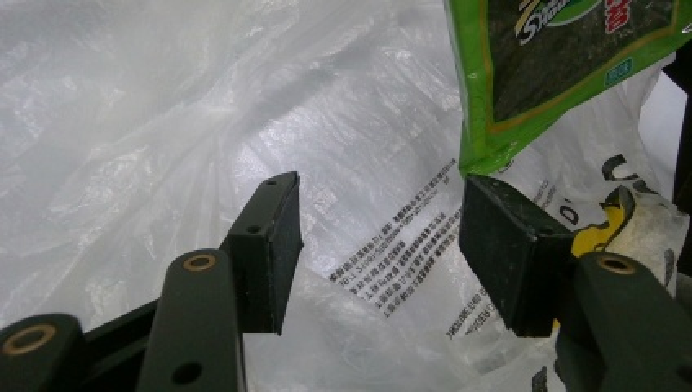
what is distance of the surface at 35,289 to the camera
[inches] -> 4.3 inches.
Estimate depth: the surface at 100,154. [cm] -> 13.3 centimetres.
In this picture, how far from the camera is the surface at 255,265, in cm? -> 7.4 centimetres.
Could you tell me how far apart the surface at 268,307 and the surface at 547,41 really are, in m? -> 0.142 metres.
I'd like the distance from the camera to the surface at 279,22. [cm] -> 19.7 centimetres.
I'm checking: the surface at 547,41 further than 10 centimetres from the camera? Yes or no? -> Yes.
